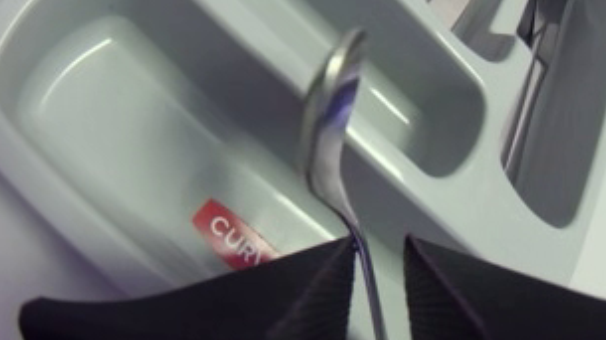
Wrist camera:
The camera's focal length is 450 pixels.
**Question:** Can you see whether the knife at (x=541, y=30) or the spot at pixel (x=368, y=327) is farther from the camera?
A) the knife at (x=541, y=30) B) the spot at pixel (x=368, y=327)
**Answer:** A

